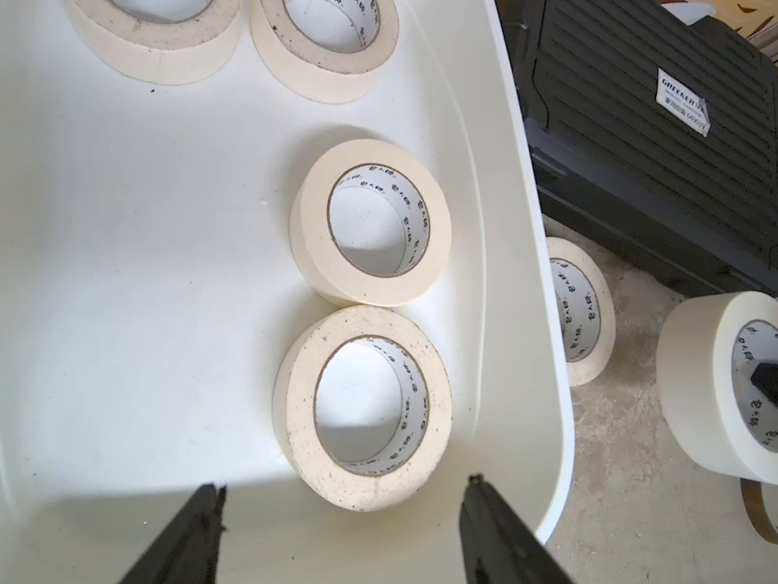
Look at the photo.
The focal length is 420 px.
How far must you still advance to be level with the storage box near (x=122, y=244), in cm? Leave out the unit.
18.4
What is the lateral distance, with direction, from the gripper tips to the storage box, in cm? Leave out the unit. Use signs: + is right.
-14.6
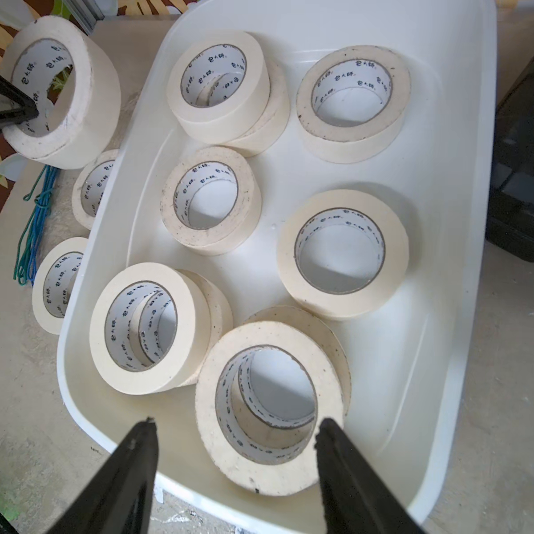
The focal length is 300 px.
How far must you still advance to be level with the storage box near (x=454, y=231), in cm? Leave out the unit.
15.2
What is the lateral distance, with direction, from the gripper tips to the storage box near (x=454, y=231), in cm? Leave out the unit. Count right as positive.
16.6
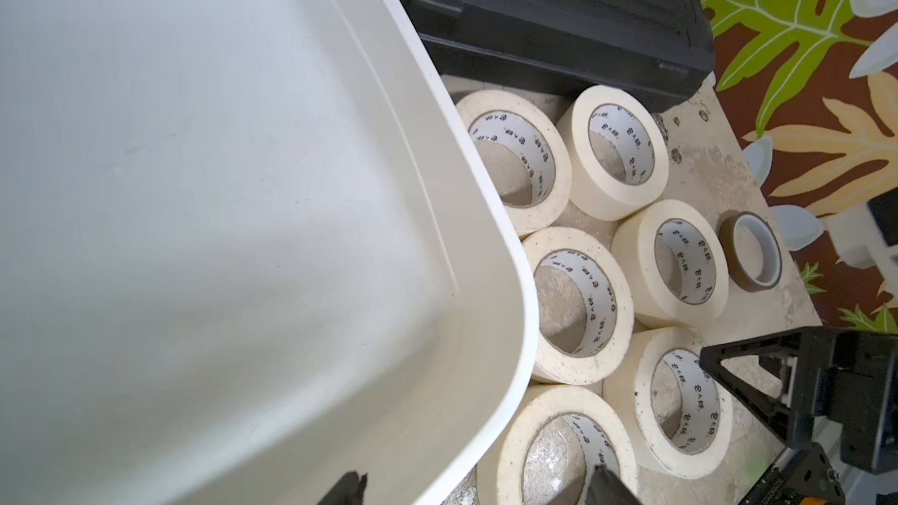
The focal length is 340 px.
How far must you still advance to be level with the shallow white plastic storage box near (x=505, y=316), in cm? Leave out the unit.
10.9
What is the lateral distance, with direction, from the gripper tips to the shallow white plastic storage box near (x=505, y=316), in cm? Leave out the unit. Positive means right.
1.3
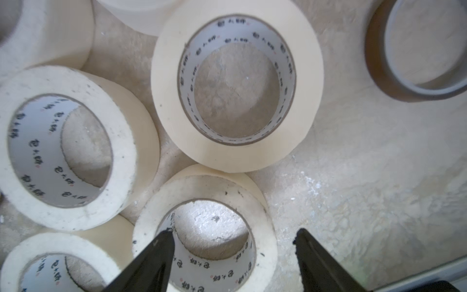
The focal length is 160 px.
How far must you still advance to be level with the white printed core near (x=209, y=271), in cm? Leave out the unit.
2.7
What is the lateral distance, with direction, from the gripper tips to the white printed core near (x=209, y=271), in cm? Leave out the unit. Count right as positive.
-2.2
